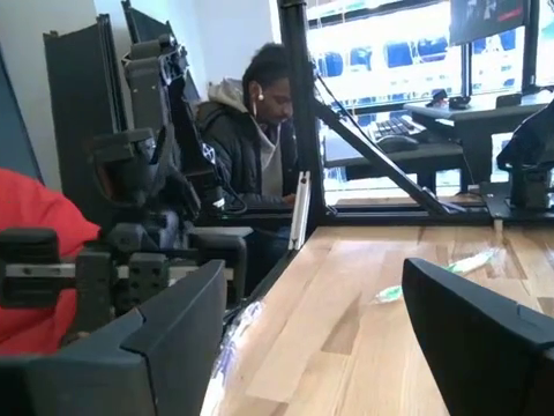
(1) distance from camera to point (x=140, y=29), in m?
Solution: It's roughly 2.473m from the lens.
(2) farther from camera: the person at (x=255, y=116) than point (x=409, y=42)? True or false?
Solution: false
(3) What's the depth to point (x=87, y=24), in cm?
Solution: Close to 249.7cm.
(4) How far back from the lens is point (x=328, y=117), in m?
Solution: Depth: 0.646m.
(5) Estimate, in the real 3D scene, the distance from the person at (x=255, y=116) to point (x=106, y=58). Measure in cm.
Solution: Roughly 169.1cm in a straight line.
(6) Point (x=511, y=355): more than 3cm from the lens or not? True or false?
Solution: true
